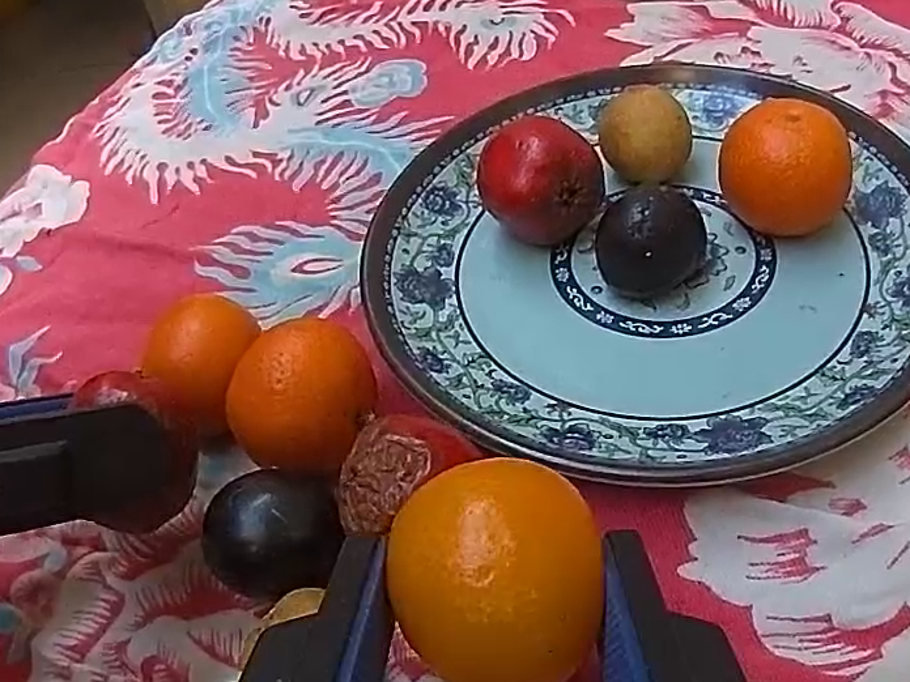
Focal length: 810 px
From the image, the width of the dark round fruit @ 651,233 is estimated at 27 mm.
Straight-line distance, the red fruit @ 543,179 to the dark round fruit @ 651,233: 31 mm.
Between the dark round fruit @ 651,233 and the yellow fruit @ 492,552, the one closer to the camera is the yellow fruit.
